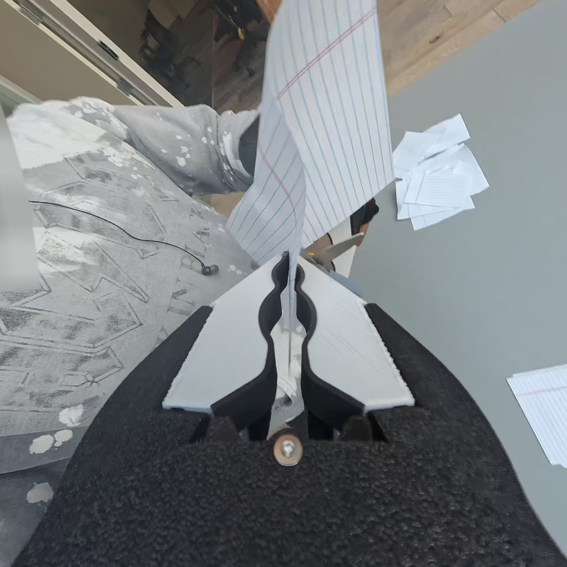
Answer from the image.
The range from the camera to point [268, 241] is seventeen centimetres.
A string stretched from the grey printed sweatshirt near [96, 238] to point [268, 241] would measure twenty-three centimetres.
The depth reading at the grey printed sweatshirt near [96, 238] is thirty centimetres.
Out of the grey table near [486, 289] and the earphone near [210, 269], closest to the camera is the earphone.
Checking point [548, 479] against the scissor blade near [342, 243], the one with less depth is the scissor blade near [342, 243].
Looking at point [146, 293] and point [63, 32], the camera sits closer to point [146, 293].
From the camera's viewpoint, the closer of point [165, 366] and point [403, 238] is point [165, 366].
